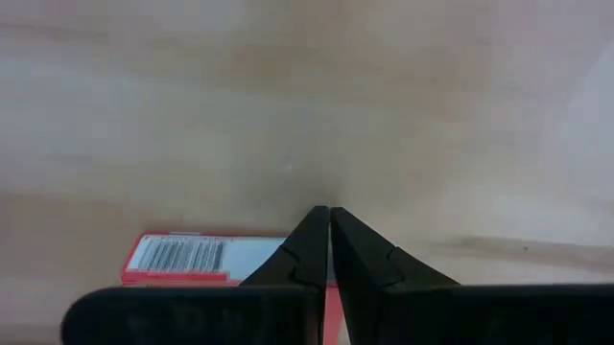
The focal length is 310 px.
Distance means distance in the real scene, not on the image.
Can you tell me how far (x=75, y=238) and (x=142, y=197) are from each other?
3.4 centimetres

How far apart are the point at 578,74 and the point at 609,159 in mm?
38

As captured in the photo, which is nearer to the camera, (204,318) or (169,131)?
(204,318)

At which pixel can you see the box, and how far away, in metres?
(197, 259), 0.101 metres

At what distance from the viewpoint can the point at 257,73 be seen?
83 millimetres

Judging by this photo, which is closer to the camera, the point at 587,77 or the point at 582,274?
the point at 587,77

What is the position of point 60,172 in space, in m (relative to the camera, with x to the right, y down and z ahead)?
(-0.076, 0.000, 0.096)

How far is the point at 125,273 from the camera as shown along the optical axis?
0.10 metres

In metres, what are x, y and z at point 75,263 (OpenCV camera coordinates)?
(-0.088, 0.034, 0.118)

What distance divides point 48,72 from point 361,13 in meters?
0.08

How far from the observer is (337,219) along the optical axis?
0.303 ft

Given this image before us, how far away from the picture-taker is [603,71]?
8.7 cm

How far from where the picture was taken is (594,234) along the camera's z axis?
4.86 inches

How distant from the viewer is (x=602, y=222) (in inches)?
4.74

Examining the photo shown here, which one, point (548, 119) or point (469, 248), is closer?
point (548, 119)

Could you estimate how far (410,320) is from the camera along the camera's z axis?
0.05m

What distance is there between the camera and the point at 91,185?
9.9 cm
